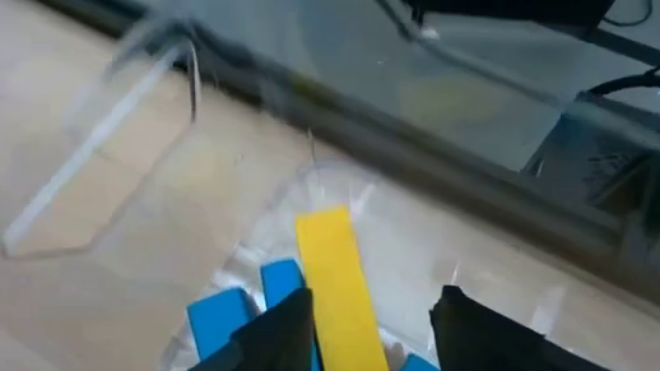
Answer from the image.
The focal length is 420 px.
Q1. How far is it from the fingertips to the long blue block at (280, 274)? Use inches.
A1. It measures 2.6in.

Q2. how far should the hand go to the side and up or down to be in front of the yellow block at (354, 363)
Use inches.
A2. It needs 0.2in to the left and 1.9in down.

Q3. How much reach is still needed along the approach axis to get level with the yellow block at (354, 363)? Use inches.
A3. Around 1.3in forward.

